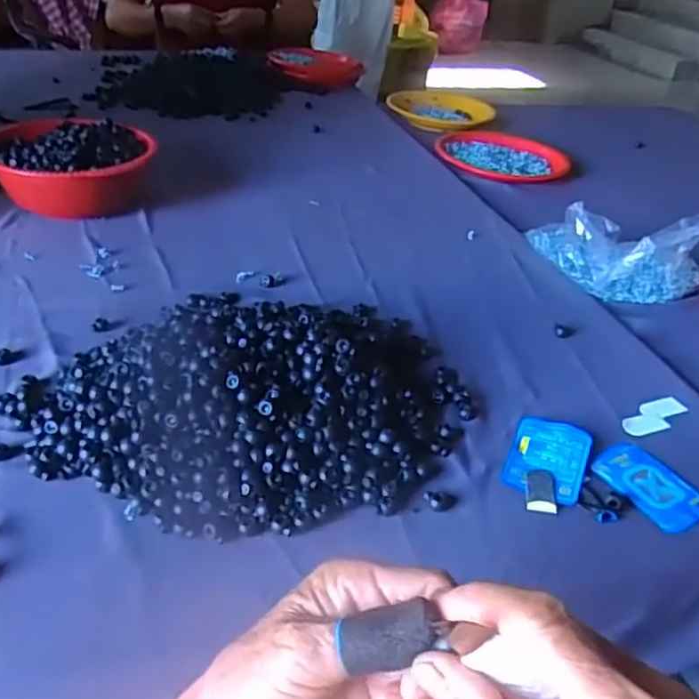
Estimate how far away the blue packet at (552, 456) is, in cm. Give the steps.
Endpoints: (509, 450), (584, 475)
Physical size ≈ 7.2 cm
Size in pixels = √((584 - 509)² + (475 - 450)²) = 79 px
Focal length ≈ 670 px
Distance from the camera = focal length · physical size / size in pixels = 670 · 7.2 / 79 = 61.1 cm
